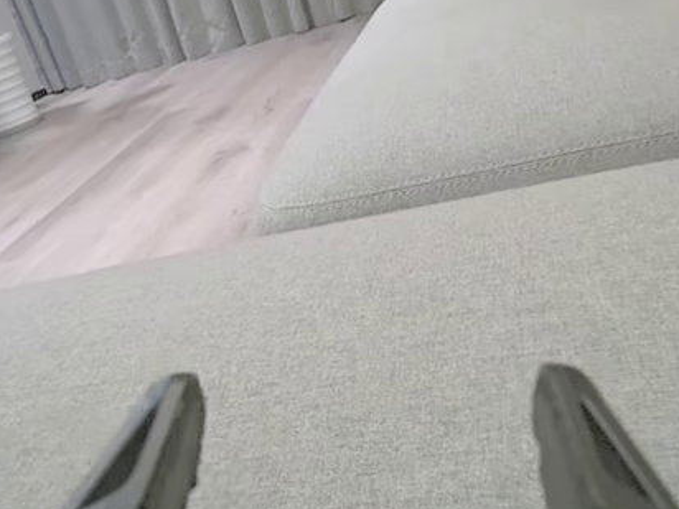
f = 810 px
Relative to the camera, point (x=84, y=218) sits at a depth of 208.8 cm.
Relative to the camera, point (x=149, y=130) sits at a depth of 279.4 cm.
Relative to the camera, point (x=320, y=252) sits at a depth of 45.2 cm.
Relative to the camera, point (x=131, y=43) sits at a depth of 407.5 cm.
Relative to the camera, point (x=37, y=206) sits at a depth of 230.8 cm.
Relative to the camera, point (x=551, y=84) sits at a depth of 69.2 cm.
